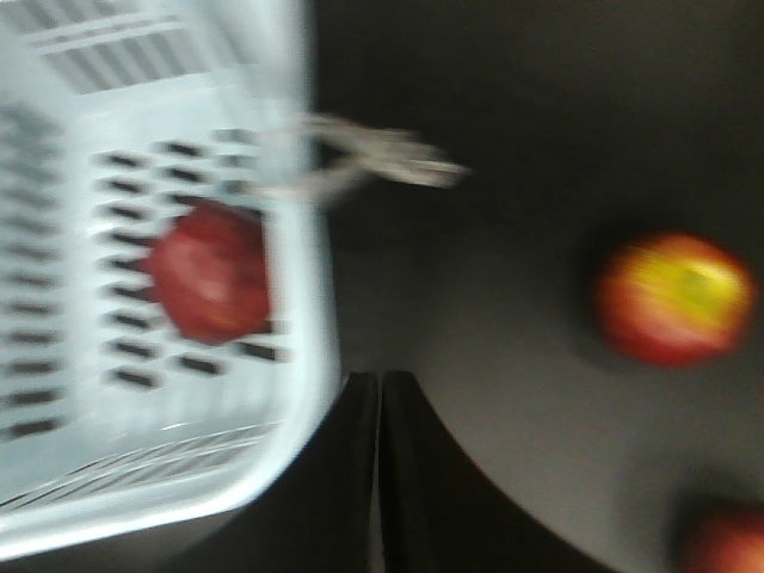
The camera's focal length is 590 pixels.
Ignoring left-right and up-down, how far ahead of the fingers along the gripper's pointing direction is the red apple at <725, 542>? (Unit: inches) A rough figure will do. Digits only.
5
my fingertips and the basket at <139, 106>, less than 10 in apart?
nope
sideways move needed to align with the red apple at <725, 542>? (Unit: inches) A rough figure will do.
7 to the right
